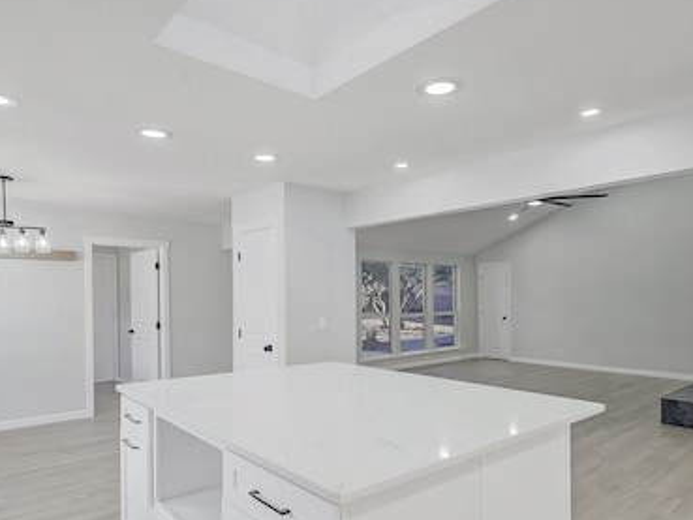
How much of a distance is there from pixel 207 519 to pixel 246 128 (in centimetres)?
203

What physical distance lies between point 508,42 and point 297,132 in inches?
49.9

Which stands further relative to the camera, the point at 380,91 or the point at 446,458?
the point at 380,91

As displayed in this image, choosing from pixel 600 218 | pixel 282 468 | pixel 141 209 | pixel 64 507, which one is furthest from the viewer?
pixel 600 218

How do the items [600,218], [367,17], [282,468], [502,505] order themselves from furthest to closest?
[600,218] → [367,17] → [502,505] → [282,468]

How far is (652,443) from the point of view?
433 cm

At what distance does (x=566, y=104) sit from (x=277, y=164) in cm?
185

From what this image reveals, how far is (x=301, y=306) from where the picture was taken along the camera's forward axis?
421cm

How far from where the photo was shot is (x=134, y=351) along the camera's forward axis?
6274mm

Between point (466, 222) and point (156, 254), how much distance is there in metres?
4.99

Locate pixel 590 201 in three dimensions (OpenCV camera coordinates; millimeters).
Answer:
(4039, -925, 8747)

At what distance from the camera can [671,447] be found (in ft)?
13.9

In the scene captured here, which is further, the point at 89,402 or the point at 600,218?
the point at 600,218

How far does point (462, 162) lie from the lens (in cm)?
383

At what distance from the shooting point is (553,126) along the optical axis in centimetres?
308

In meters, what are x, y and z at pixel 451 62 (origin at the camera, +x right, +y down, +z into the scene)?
(0.41, -0.80, 2.12)

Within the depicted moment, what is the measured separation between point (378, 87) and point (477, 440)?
1.62 meters

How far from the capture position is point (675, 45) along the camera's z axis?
2.13 meters

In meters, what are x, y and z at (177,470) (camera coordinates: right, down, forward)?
(-0.78, 0.96, 2.03)

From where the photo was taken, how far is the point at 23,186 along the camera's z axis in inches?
156

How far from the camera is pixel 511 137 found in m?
3.26

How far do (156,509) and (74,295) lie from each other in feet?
12.1

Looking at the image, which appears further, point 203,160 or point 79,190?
point 79,190
